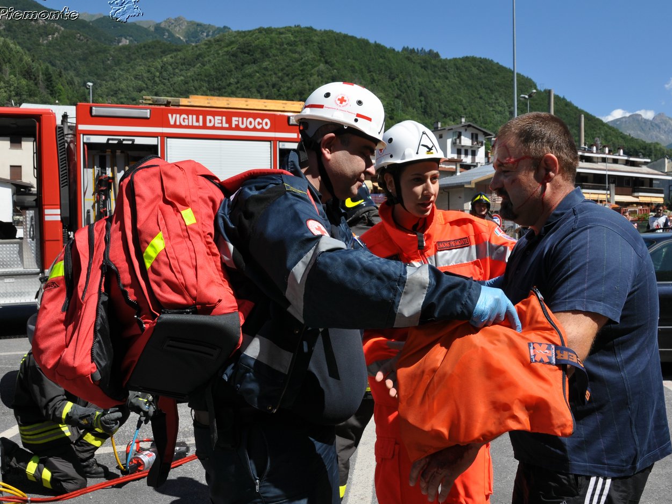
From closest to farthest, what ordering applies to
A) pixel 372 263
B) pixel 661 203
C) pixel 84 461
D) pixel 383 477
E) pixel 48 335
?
pixel 372 263 < pixel 48 335 < pixel 383 477 < pixel 84 461 < pixel 661 203

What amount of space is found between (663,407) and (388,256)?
1.68 meters

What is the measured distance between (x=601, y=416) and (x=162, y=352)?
1374 millimetres

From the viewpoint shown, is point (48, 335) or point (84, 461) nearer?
point (48, 335)

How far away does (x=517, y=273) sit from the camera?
220 centimetres

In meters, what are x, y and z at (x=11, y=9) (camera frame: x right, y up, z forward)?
(-4.90, 3.65, 8.93)

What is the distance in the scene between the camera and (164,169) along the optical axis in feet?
5.80

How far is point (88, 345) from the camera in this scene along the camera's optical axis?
5.38ft

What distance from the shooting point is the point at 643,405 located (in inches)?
74.3

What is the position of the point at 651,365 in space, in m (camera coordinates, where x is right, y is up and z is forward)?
(1.05, -0.38, 1.92)

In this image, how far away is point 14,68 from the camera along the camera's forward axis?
44717 mm

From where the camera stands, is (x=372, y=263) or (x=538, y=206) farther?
(x=538, y=206)

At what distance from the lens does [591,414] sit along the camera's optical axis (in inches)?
73.0

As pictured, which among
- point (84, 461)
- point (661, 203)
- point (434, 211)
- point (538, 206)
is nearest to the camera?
point (538, 206)

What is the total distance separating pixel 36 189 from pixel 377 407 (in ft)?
26.7

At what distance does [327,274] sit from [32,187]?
10.8 metres

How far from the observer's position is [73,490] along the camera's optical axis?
413cm

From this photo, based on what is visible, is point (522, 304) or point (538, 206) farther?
point (538, 206)

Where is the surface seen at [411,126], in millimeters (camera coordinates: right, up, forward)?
(462, 771, 3585)

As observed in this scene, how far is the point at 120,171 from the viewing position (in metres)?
10.3

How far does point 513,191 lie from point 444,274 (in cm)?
81

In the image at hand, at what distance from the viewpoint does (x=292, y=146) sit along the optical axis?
1113cm

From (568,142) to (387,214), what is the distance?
1563 mm
